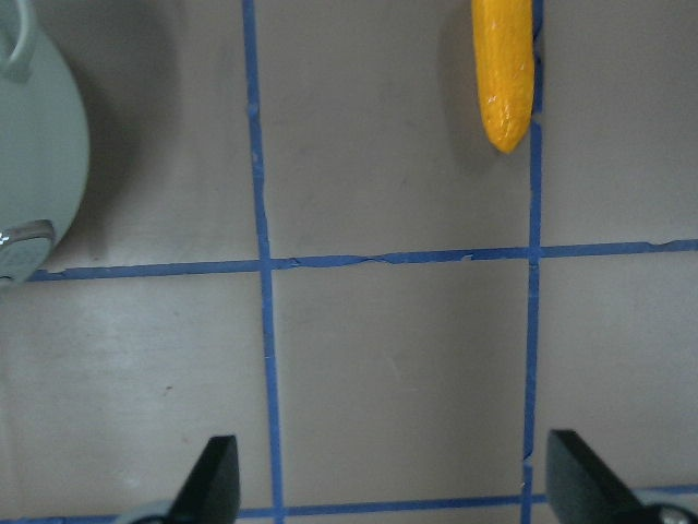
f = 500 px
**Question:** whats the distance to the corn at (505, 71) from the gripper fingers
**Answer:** 319 mm

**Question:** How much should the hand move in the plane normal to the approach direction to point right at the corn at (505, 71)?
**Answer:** 105 mm right, then 182 mm up

